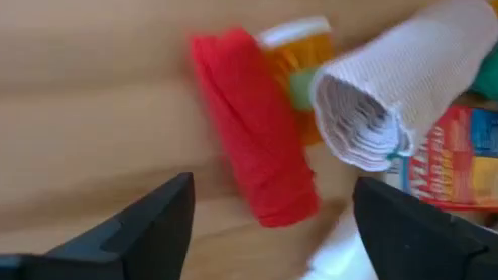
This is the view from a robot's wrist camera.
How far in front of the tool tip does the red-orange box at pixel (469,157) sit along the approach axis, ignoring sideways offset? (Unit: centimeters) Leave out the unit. 12
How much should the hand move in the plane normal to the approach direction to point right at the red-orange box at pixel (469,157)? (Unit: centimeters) 16 right / 5 down
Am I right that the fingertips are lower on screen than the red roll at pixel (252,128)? yes
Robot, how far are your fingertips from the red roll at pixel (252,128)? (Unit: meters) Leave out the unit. 0.07
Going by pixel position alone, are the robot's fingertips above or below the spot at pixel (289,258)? above
